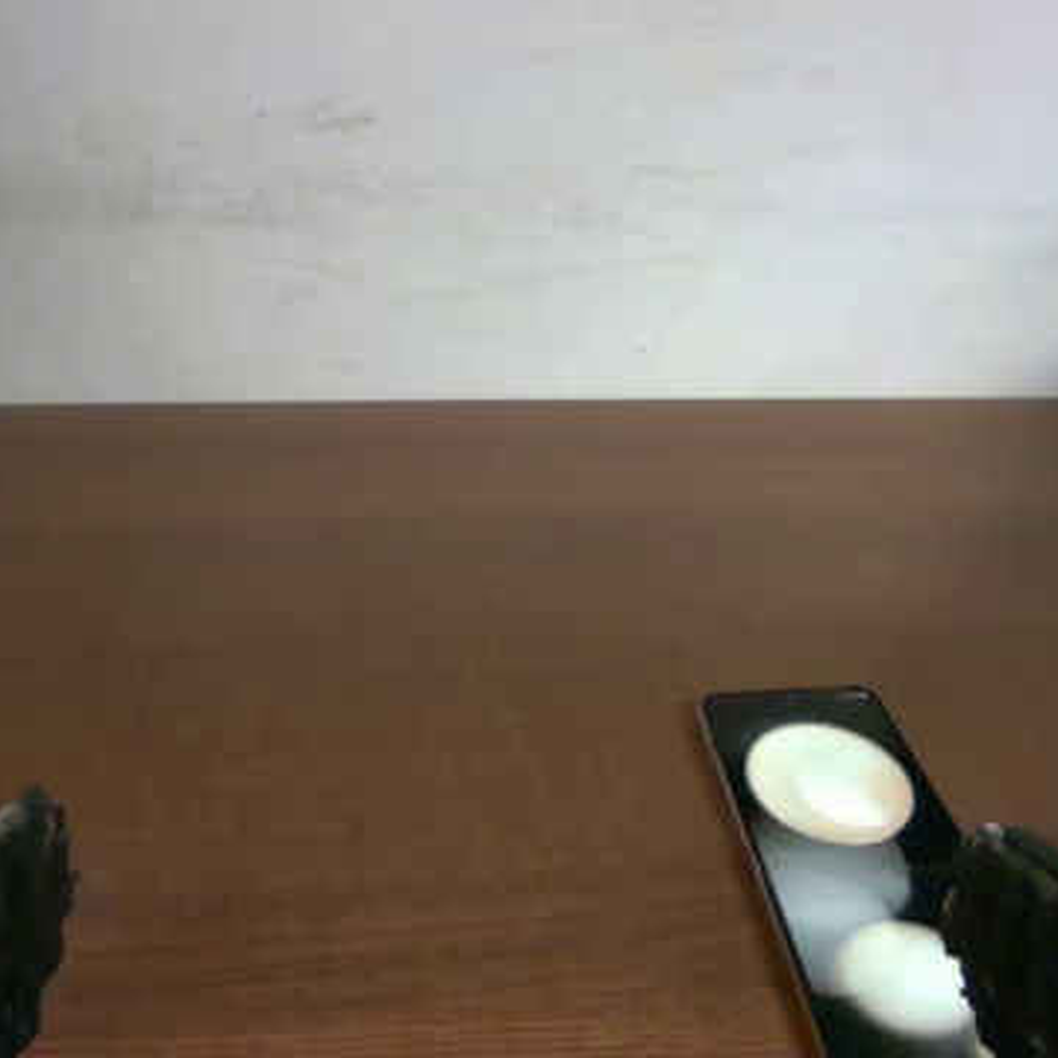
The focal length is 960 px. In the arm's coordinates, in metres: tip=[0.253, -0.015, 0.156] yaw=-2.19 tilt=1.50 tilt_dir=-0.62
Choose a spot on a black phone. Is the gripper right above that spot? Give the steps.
Black phone: pixel (853, 853)
Spot straight below the gripper: below the picture
Gap right in the picture ≈ 0.105 m
Gap up in the picture ≈ 0.145 m
Picture right, in the arm's axes = (cos(yaw), sin(yaw)) = (cos(-2.19), sin(-2.19)) = (-0.580, -0.814)
Picture up, in the arm's axes = (-sin(yaw), cos(yaw)) = (0.814, -0.580)
Move = gap right × picture right + gap up × picture up = 0.105 × (-0.580, -0.814) + 0.145 × (0.814, -0.580) = (0.057, -0.170) m
New position = tip + move = (0.253, -0.015) + (0.057, -0.170) = (0.310, -0.185) m
Length of the move = √(0.057² + (-0.170)²) = 0.179 m
Lined up (within 0.02 m)? 0.179 ≥ 0.02, so no
